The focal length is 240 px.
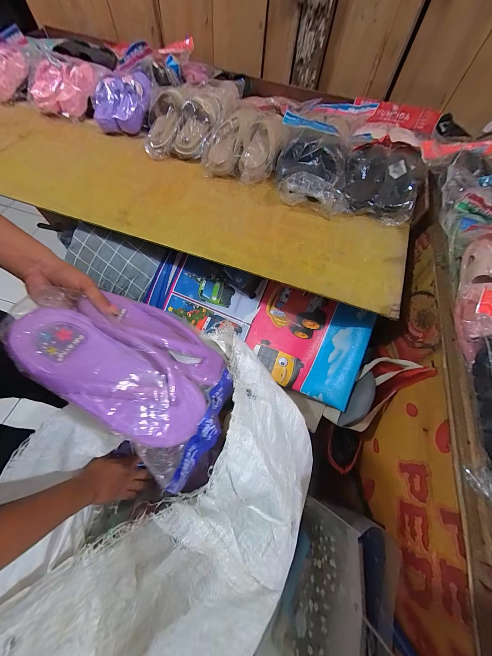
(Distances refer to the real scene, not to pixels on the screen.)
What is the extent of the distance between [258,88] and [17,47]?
77.8 centimetres

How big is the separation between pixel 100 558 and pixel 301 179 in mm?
916

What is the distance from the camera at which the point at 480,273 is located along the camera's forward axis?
43.8 cm

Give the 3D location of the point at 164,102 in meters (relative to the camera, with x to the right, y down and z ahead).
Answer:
(-0.236, -0.657, 0.687)

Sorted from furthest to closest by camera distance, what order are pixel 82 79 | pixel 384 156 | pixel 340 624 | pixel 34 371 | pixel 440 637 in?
1. pixel 82 79
2. pixel 384 156
3. pixel 340 624
4. pixel 440 637
5. pixel 34 371

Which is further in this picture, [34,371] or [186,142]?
[186,142]

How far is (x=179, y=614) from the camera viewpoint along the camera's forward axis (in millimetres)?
348

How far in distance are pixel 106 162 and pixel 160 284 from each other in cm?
41.3

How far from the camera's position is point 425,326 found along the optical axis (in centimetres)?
54.9

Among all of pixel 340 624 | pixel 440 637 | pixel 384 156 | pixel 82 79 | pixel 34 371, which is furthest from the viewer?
pixel 82 79

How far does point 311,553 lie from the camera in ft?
1.726

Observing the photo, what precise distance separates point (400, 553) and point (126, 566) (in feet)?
1.636

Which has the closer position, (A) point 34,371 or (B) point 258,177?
(A) point 34,371

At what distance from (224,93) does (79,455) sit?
101.3 cm

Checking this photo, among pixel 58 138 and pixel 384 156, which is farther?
pixel 58 138

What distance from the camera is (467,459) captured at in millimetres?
376

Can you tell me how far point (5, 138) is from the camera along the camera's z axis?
2.390 feet

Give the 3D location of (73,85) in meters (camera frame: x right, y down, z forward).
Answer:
(-0.527, -0.742, 0.724)

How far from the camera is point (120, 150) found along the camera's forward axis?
71.3 cm

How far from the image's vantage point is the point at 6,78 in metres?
0.743

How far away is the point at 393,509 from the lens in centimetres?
47.8

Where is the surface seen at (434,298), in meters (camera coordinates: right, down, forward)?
(0.427, -0.066, 0.535)

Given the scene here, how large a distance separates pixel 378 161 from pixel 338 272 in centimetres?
34.2
